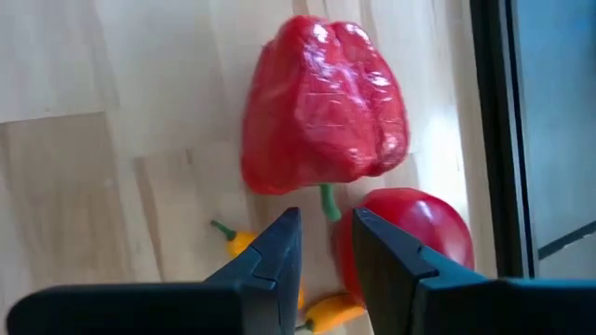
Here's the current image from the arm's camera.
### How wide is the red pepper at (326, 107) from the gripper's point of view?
2.7 inches

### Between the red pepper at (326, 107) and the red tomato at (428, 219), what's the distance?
2.9 inches

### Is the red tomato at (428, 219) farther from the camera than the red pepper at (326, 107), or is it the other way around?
the red tomato

